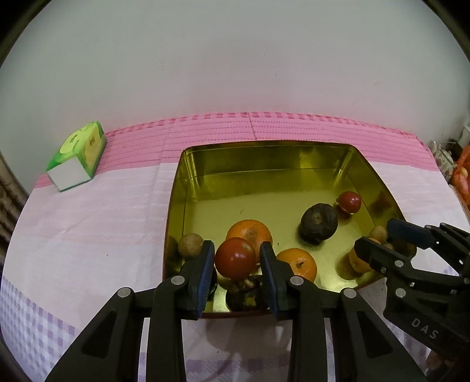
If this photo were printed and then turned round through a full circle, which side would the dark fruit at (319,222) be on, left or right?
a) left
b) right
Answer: b)
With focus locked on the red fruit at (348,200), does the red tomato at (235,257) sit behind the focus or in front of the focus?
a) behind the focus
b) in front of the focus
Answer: b)
